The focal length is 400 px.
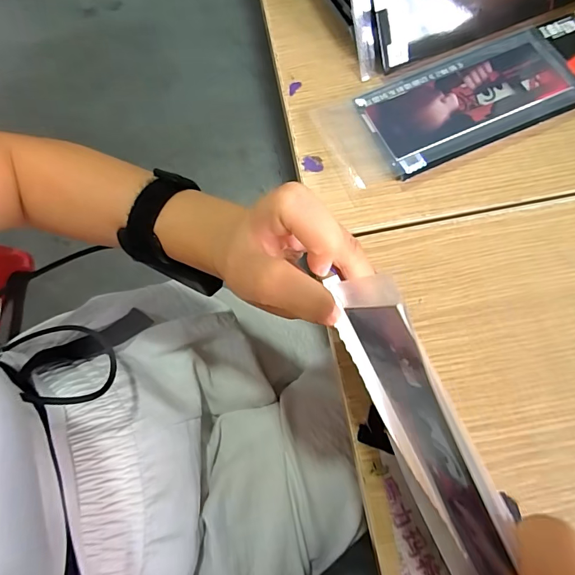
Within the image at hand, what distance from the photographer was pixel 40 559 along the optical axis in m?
0.212

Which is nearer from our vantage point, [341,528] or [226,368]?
[341,528]

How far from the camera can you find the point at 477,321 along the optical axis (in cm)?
26.0

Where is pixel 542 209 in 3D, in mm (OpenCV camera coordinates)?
(172, -54, 271)

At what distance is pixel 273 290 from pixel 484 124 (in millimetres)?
215

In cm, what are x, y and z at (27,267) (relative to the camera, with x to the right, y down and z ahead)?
(-67.6, -5.6, 104.6)

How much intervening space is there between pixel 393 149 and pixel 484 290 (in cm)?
11.1

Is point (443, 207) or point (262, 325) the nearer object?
point (443, 207)

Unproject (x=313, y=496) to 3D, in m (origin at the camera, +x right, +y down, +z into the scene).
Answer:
(0.023, 0.183, 0.384)

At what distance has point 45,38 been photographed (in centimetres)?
127.5

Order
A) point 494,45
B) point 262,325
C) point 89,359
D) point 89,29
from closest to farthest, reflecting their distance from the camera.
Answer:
point 494,45, point 89,359, point 262,325, point 89,29

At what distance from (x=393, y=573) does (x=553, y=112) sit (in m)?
0.307

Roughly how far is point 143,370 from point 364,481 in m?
0.247

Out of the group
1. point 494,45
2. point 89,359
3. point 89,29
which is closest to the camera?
point 494,45

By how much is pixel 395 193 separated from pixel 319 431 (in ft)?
0.772

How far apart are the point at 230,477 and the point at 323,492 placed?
0.276 ft

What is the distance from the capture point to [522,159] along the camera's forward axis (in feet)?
0.910

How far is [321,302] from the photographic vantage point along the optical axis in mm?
165

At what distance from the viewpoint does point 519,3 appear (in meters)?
0.287

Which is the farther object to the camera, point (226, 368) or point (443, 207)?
point (226, 368)

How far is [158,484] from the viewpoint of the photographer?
352 mm

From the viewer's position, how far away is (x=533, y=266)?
10.45 inches

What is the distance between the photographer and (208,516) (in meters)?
0.368
